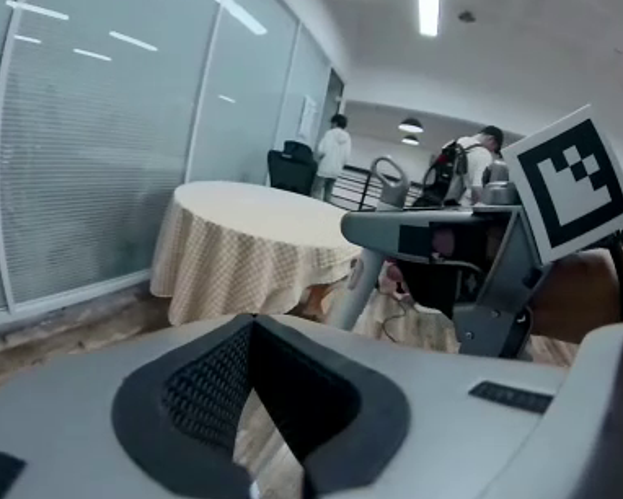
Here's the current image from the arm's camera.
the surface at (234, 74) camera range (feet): 5
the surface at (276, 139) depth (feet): 8
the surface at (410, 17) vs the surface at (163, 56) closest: surface at (163, 56)
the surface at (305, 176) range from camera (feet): 6
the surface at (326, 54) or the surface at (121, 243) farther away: surface at (326, 54)
